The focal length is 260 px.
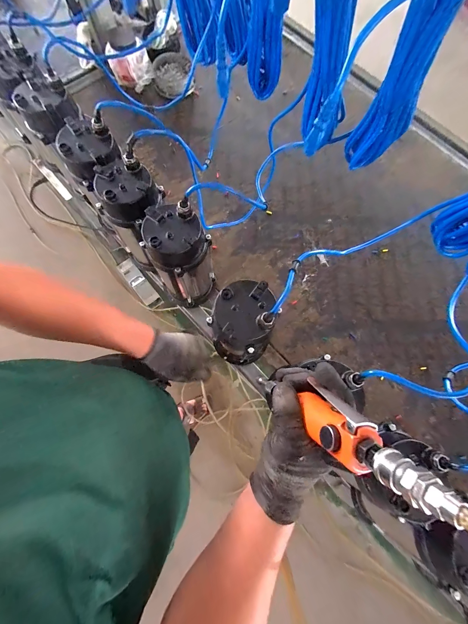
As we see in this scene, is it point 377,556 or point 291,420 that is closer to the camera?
point 291,420

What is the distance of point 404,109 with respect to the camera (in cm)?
37.1

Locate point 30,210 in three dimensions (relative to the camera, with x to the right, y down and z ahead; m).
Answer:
(-1.362, -0.677, 1.716)

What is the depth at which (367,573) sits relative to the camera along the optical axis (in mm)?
1350

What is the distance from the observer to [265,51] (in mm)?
462

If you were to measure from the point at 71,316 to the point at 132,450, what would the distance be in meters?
0.21

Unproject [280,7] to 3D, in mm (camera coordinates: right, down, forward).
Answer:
(71, -469, 395)

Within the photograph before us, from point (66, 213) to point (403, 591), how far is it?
2.79 meters

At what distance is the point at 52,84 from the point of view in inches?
22.30

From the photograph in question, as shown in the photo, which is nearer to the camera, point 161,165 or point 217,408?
point 161,165

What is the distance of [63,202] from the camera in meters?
1.65

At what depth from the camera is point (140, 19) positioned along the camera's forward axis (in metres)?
0.97

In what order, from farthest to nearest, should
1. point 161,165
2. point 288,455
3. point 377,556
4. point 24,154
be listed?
1. point 24,154
2. point 377,556
3. point 161,165
4. point 288,455

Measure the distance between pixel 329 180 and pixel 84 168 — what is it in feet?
2.27

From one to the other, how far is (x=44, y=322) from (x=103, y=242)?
1.38 m

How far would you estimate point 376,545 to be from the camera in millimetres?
1365

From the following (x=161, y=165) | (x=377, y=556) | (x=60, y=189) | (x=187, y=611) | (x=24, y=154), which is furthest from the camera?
(x=24, y=154)

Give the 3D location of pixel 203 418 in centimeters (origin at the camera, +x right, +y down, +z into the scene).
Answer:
(-15.9, 55.7, 135.0)

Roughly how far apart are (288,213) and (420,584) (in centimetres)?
172.5

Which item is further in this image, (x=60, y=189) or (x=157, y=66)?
(x=60, y=189)

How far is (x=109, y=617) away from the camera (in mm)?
236

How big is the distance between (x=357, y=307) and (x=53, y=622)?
0.80m

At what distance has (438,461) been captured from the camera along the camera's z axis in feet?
1.25
